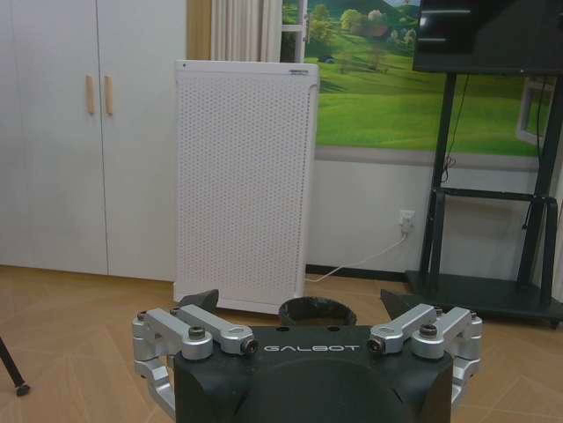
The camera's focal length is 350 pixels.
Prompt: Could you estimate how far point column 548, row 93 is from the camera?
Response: around 1.78 m

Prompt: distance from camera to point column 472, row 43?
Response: around 1.56 m

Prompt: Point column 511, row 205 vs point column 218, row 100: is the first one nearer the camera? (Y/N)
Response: N

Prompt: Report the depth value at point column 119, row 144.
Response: around 1.58 m

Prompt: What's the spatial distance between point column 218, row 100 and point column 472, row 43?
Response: around 1.19 m

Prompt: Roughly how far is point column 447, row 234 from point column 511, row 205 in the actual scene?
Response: around 0.37 m

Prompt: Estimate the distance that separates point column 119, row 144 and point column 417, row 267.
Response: around 1.73 m

